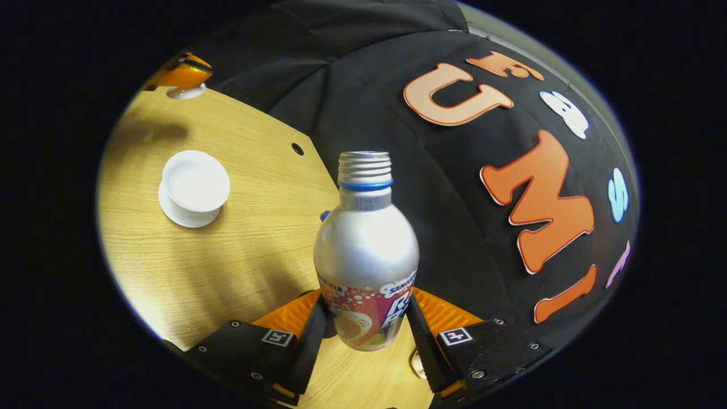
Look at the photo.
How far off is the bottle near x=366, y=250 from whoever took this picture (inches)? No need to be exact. Around 3 inches.
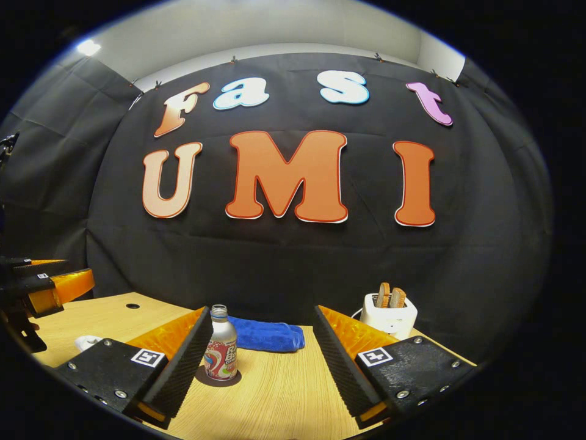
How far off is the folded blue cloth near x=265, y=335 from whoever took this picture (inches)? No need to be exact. Around 17 inches.
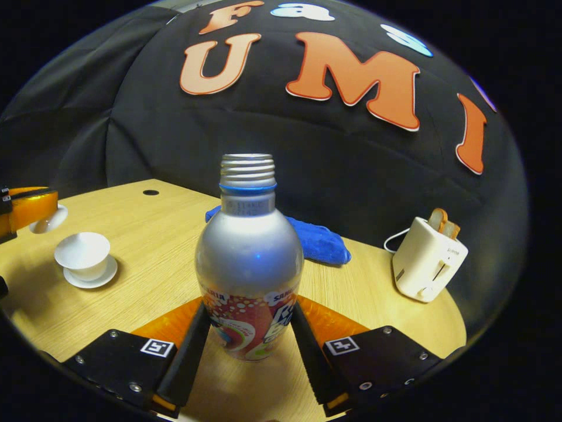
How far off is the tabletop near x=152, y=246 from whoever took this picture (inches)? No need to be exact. Around 11 inches.
